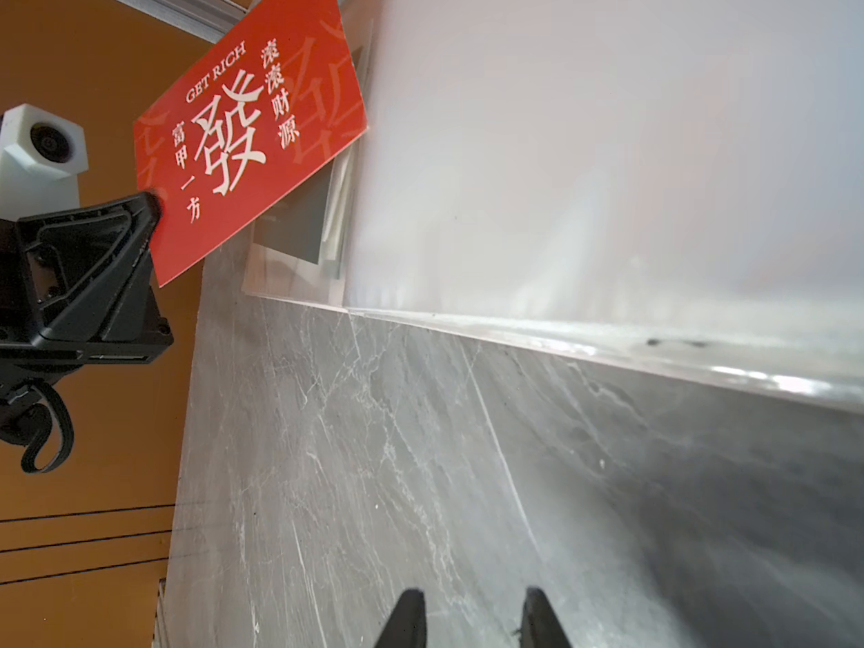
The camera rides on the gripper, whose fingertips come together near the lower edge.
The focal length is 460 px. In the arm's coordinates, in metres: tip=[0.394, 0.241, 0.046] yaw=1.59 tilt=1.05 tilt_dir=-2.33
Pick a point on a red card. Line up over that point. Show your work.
Red card: at (261, 112)
Where the gripper would land: (576, 585)
Offset right in the picture: about -0.135 m
Offset up in the picture: about 0.176 m
Picture right, in the arm's axes = (cos(yaw), sin(yaw)) = (cos(1.59), sin(1.59)) = (-0.019, 1.000)
Picture up, in the arm's axes = (-sin(yaw), cos(yaw)) = (-1.000, -0.019)
Move = offset right * picture right + offset up * picture up = -0.135 * (-0.019, 1.000) + 0.176 * (-1.000, -0.019) = (-0.173, -0.138) m
Goal = tip + move = (0.394, 0.241) + (-0.173, -0.138) = (0.221, 0.103) m
Length of the move = sqrt((-0.173)^2 + (-0.138)^2) = 0.221 m
Lined up to begin with (within 0.02 m)? 0.221 >= 0.02, so no
